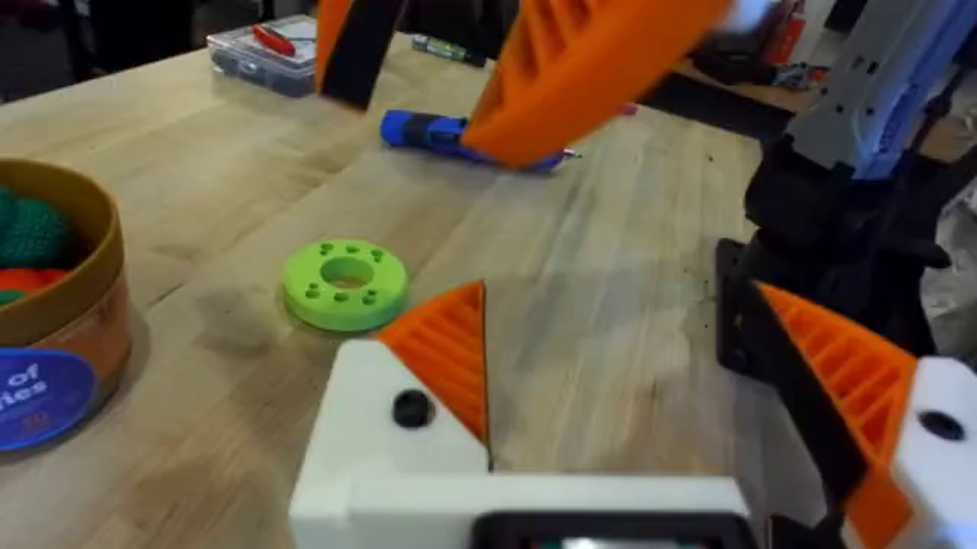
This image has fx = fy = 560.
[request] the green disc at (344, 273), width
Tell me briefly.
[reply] It's about 8.4cm across.
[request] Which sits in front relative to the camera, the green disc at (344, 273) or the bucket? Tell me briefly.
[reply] It looks like the bucket is nearer.
